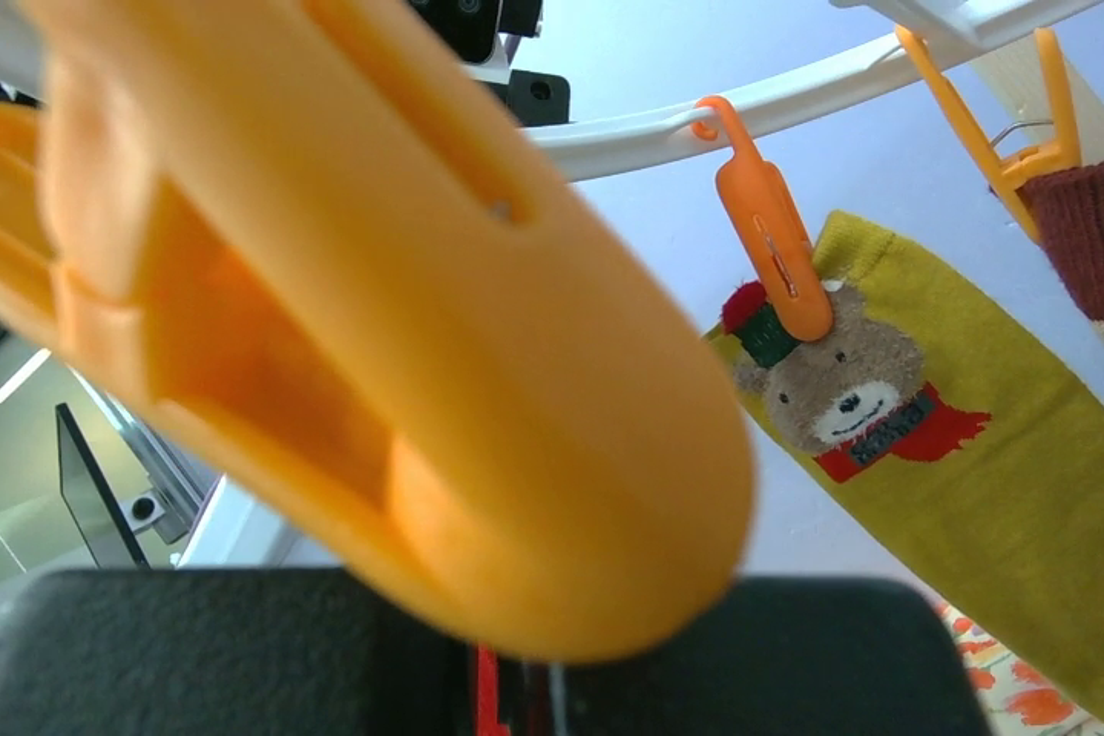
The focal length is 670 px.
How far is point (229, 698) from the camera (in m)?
0.03
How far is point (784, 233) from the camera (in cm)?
18.1
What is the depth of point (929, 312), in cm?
18.7
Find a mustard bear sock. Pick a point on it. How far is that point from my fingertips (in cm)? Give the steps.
Where the fingertips would meet: pixel (490, 457), depth ~ 14.9 cm
Mustard bear sock: pixel (911, 460), depth ~ 19.8 cm
Ahead = object depth - fingertip depth = 19.8 - 14.9 = 4.9 cm
Right of the fingertips ~ 12.6 cm
Down from the fingertips ~ 0.7 cm
Total distance = sqrt(ahead**2 + right**2 + down**2) = sqrt(4.9**2 + 12.6**2 + 0.7**2) = 13.5 cm
